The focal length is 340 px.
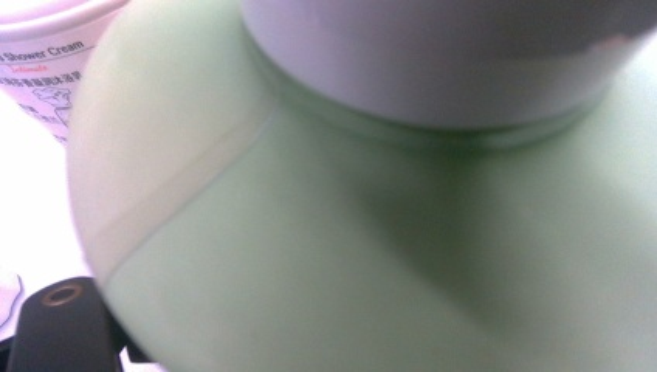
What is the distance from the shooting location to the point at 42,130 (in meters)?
0.27

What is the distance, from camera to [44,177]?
0.799 feet

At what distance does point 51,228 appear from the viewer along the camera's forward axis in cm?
22.5

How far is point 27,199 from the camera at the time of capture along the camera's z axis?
0.23 metres

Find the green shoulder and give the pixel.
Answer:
[372,233]

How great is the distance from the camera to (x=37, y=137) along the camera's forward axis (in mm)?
261

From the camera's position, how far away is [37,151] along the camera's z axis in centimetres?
25.5

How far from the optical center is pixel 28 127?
0.27 meters

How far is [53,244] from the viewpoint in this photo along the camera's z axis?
0.22m
